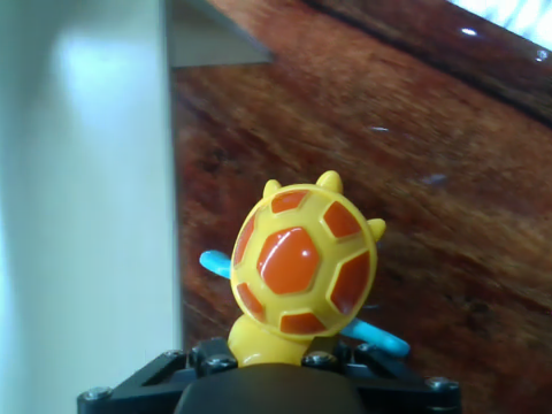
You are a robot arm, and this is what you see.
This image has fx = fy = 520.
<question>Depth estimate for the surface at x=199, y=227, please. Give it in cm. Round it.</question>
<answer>60cm</answer>
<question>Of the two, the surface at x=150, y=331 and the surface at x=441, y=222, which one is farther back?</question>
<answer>The surface at x=441, y=222</answer>
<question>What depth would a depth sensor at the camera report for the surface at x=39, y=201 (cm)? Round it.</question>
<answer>35cm</answer>
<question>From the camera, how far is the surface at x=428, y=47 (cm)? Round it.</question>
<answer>52cm</answer>
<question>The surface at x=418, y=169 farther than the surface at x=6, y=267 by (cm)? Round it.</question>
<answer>17cm</answer>
